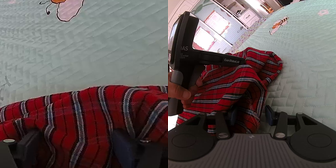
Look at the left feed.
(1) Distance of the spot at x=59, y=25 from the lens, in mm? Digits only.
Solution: 354
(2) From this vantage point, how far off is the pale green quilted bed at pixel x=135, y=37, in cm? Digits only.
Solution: 25.6
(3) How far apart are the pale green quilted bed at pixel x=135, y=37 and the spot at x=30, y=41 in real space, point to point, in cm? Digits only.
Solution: 20.9
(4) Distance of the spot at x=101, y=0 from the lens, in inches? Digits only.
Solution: 12.8
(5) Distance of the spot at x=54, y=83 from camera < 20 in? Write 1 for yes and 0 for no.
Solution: 1
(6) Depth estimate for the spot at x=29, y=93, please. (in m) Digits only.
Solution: 0.313
